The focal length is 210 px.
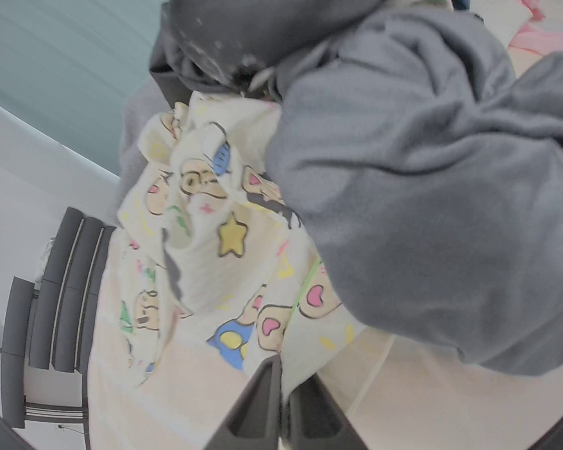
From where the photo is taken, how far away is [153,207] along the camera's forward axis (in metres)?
0.15

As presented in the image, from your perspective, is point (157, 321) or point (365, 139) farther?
point (157, 321)

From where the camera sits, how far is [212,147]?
10.0 cm

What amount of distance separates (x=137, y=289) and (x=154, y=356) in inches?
2.54

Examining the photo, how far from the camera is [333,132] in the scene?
2.88 inches

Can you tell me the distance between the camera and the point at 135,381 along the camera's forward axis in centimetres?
15.7

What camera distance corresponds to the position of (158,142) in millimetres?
141

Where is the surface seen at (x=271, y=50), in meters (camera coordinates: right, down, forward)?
(-0.004, -0.076, 0.078)

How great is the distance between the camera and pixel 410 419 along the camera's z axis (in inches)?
2.34

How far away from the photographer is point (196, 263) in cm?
9.6

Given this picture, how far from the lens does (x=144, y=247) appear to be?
15.1 centimetres

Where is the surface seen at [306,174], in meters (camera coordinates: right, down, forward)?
(0.010, -0.020, 0.083)

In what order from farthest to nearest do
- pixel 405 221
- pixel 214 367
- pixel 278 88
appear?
pixel 214 367
pixel 278 88
pixel 405 221

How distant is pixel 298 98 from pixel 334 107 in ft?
0.06

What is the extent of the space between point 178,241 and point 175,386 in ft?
0.42

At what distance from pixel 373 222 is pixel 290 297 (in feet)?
0.15

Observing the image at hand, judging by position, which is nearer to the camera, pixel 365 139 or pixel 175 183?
pixel 365 139

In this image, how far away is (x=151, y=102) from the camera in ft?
0.51

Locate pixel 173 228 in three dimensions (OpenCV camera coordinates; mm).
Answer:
(-55, 1, 101)

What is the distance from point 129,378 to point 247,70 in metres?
0.30

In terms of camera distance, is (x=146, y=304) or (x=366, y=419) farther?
(x=146, y=304)

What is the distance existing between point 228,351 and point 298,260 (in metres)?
0.07

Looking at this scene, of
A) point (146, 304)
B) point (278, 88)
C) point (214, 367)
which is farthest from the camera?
point (146, 304)
